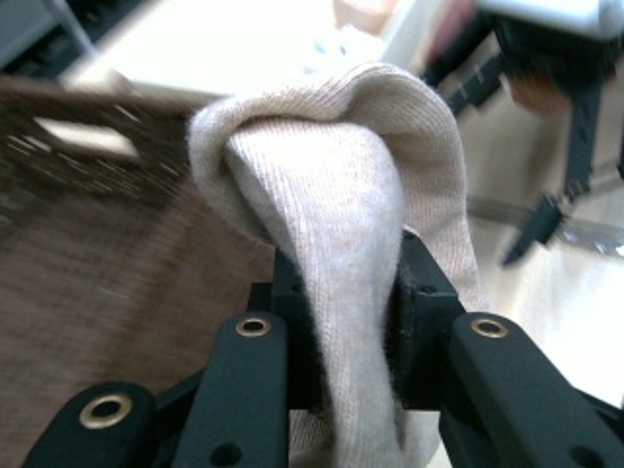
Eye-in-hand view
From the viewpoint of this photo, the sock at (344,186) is 0.080 m away.
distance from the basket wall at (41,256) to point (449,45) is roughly 0.323 m
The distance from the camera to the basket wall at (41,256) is 0.327 m.
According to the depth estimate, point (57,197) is 0.359 m from the camera.
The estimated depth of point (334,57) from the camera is 0.398 m.
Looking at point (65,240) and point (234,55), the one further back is point (234,55).
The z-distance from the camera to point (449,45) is 0.212 m.
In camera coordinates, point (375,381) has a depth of 0.078 m.
